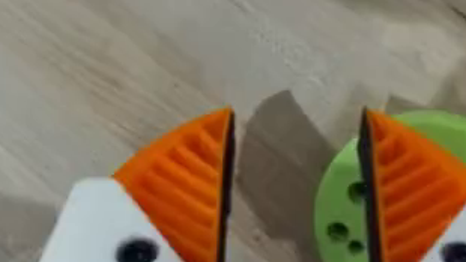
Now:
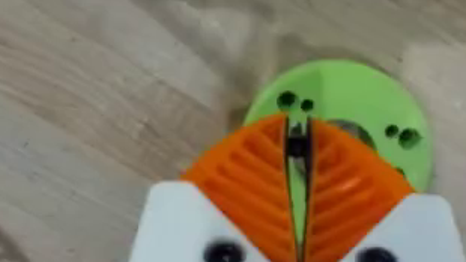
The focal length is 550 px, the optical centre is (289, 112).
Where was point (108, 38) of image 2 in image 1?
[209, 87]
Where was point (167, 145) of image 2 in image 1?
[257, 202]
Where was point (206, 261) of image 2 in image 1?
on the gripper
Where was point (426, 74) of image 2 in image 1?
out of view
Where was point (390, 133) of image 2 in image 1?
out of view
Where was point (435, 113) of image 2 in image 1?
out of view
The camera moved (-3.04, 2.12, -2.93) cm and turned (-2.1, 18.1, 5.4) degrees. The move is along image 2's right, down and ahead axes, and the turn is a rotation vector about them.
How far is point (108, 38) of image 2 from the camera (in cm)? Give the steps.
In image 1: (209, 87)
Lens distortion: small
Corrected for the turn = (209, 87) rotated by (2.1, -18.1, -5.4) degrees = (13, 80)
Disparity in x = 13 - 108 = -95 px
Pixels from centre = 13 - 289 = -276 px
Depth = (focal length * move right - pixels from centre * move ahead) / disparity = (550 * (-3.04) - (-276) * (-2.93)) / (-95) = (-1672 - 808.68) / (-95) = -2480.68 / (-95) = 26.1 cm
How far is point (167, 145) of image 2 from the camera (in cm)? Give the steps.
In image 1: (257, 202)
Lens distortion: small
Corrected for the turn = (257, 202) rotated by (2.1, -18.1, -5.4) degrees = (83, 198)
Disparity in x = 83 - 167 = -84 px
Pixels from centre = 83 - 289 = -206 px
Depth = (focal length * move right - pixels from centre * move ahead) / disparity = (550 * (-3.04) - (-206) * (-2.93)) / (-84) = (-1672 - 603.58) / (-84) = -2275.58 / (-84) = 27.1 cm
